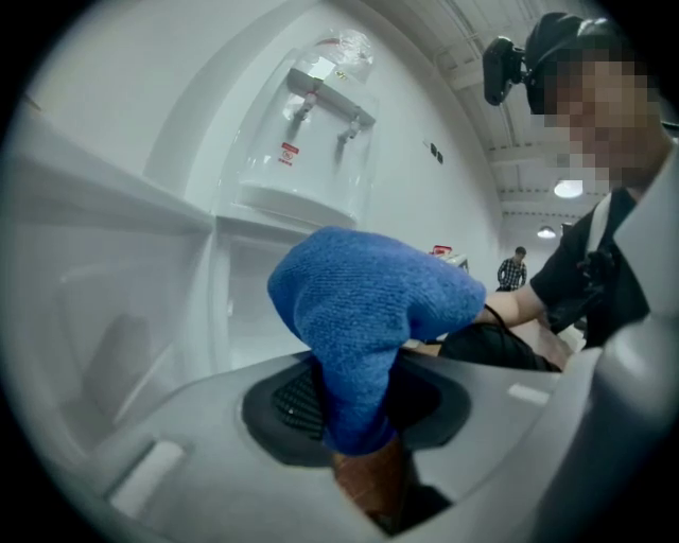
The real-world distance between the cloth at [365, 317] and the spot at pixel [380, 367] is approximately 27 mm.
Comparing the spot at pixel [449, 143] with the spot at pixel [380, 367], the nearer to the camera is the spot at pixel [380, 367].
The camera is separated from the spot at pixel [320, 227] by 291 mm.
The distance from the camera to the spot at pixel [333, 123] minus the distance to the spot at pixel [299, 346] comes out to -114 mm.
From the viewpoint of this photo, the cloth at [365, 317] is 69 mm away.
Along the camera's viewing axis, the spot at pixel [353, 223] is 322 mm out.
